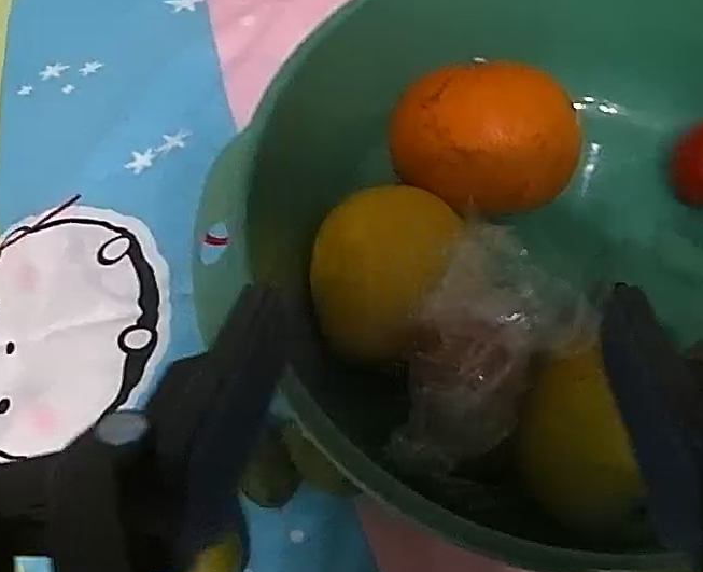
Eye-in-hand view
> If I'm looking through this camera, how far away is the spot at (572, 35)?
The depth is 0.226 m.
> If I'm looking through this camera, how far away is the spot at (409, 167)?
The depth is 0.210 m.
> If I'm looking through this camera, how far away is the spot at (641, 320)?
The depth is 0.101 m.
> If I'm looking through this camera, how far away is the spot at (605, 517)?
The depth is 0.152 m.
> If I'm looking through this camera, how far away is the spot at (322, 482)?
The depth is 0.198 m.
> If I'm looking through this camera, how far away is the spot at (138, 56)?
The depth is 0.301 m.
